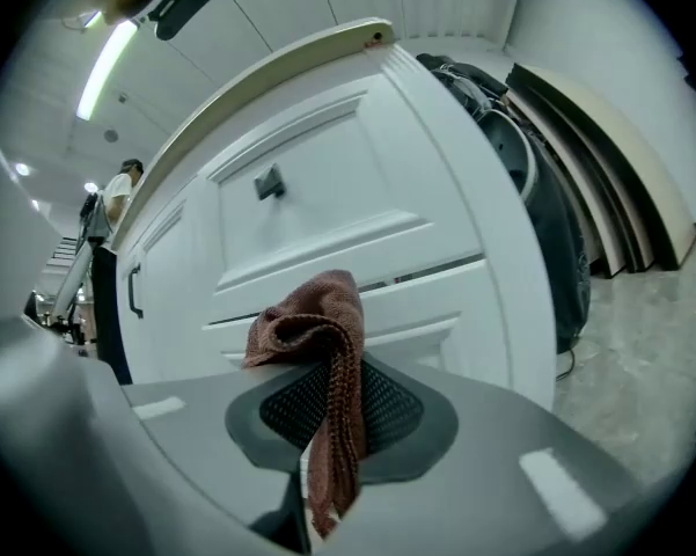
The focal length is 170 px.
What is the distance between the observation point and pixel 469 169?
107 mm

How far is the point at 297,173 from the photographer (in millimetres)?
151

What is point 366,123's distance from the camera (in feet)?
0.425

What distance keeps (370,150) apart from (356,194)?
0.045m

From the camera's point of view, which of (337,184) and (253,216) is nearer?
(337,184)

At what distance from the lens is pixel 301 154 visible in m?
0.150

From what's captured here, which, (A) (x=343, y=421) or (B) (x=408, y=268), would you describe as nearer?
(A) (x=343, y=421)

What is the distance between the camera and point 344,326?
0.335ft

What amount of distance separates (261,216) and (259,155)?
78mm

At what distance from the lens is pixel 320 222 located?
14.4cm

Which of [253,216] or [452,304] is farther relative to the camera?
[253,216]

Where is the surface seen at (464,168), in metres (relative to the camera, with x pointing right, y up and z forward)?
(0.094, 0.087, 0.108)

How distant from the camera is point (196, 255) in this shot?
0.604ft

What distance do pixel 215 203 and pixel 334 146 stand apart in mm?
160

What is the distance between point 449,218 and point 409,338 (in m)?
0.093

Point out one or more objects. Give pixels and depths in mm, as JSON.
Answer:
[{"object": "white sink cabinet", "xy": [445, 290], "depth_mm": 112}, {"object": "black drawer knob", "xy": [269, 184], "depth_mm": 138}, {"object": "rusty-brown knit cloth", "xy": [324, 312], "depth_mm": 105}]

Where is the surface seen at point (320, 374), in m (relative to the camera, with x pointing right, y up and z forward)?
(-0.016, -0.055, 0.092)

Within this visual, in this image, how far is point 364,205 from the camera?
0.133 meters
